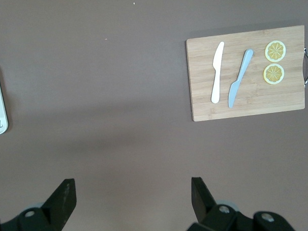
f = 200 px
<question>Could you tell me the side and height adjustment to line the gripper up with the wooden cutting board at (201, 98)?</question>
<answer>right: 0.173 meters and up: 0.043 meters</answer>
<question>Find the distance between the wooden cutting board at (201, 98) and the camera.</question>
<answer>0.571 meters</answer>
